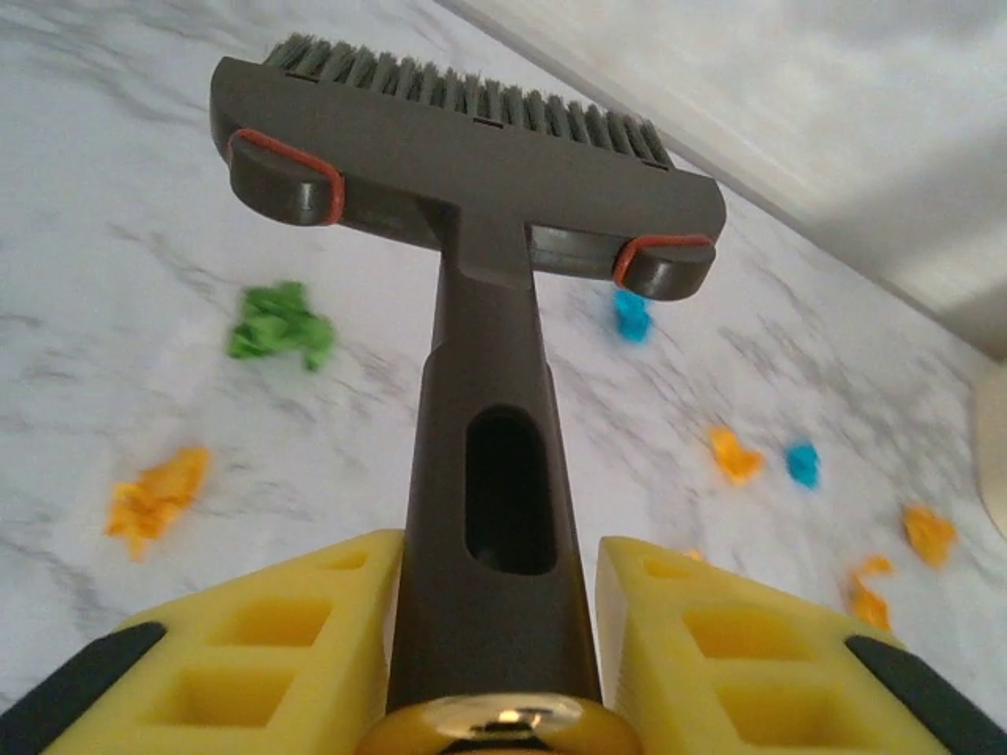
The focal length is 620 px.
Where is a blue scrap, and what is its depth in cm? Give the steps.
Location: (803, 456)
Opposite edges: (803, 442), (803, 485)
Apparent size = 485 - 442 = 43 px
Physical size: about 3.3 cm
Depth = focal length * physical size / apparent size = 620 * 3.3 / 43 = 47.6 cm
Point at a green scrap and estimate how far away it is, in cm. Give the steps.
Location: (277, 323)
Opposite edges: (241, 316), (334, 331)
Apparent size = sqrt((334 - 241)^2 + (331 - 316)^2) = 94 px
Physical size: about 5.0 cm
Depth = focal length * physical size / apparent size = 620 * 5.0 / 94 = 33.0 cm
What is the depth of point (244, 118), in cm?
14.3
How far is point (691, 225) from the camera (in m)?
0.161
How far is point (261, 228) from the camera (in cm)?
38.1
